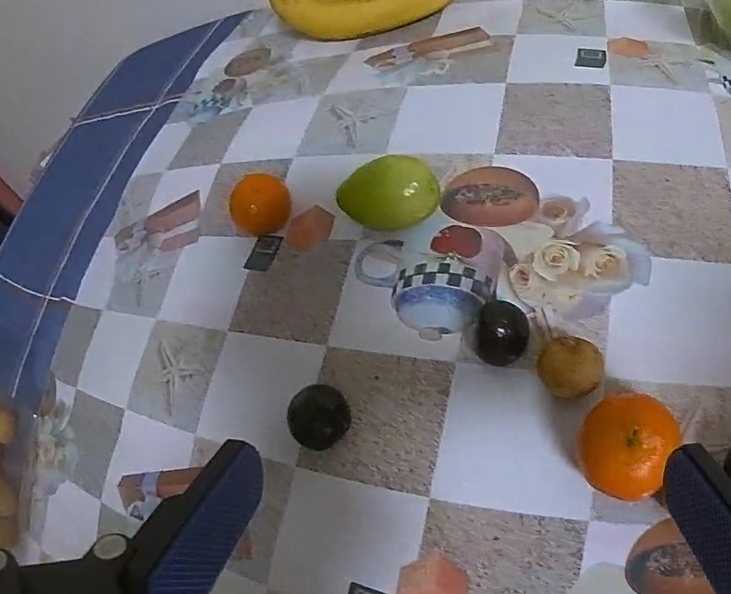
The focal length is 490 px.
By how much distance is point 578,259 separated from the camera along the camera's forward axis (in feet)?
0.706

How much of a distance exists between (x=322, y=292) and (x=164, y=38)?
0.542 m

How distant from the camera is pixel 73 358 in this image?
12.77 inches

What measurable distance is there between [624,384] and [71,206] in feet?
1.673

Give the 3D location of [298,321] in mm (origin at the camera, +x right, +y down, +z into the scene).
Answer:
(-36, 13, 259)

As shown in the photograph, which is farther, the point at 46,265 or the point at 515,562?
the point at 46,265

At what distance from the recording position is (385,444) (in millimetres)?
211

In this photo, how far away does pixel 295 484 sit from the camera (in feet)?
0.714

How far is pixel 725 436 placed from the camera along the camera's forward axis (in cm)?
15.4

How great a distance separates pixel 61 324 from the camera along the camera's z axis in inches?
13.82

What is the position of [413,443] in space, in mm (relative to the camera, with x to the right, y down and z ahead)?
(20, 64, 207)

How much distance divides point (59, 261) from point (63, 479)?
0.210 metres

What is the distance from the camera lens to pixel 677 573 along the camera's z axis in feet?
0.454

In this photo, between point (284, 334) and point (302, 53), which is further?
point (302, 53)

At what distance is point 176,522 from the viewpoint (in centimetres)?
7.9

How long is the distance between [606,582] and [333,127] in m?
0.309

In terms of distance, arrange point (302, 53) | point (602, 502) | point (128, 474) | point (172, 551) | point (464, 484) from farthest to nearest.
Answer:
1. point (302, 53)
2. point (128, 474)
3. point (464, 484)
4. point (602, 502)
5. point (172, 551)

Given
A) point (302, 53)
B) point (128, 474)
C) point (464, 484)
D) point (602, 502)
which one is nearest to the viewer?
point (602, 502)

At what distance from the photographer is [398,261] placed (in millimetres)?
253

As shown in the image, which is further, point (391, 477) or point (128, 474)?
point (128, 474)

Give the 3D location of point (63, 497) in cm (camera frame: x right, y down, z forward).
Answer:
(-22.0, 13.5, 27.1)

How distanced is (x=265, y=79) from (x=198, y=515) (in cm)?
38.9

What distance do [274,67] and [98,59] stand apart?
0.462m
